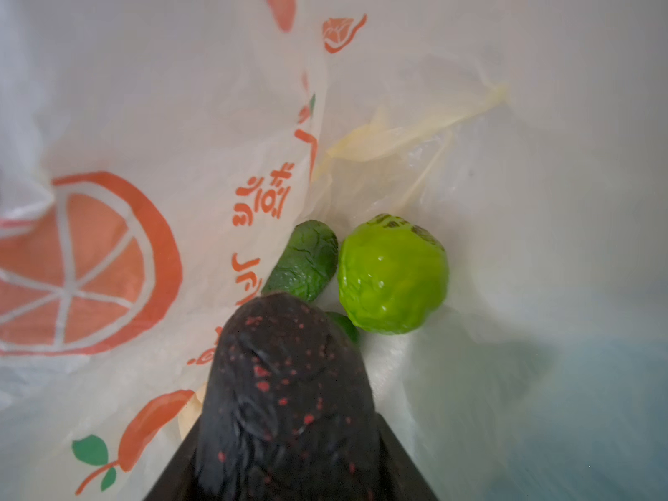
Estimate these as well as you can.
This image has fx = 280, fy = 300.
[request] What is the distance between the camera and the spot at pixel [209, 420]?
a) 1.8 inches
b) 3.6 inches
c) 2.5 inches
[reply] c) 2.5 inches
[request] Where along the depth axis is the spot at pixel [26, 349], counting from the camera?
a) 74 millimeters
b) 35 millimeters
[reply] a) 74 millimeters
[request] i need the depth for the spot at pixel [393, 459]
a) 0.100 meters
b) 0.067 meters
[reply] b) 0.067 meters
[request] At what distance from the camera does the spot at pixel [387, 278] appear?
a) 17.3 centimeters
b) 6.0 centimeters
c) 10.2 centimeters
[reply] a) 17.3 centimeters
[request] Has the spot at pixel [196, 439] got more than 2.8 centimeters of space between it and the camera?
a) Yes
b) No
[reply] a) Yes
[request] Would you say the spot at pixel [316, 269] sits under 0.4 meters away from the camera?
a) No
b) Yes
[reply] b) Yes
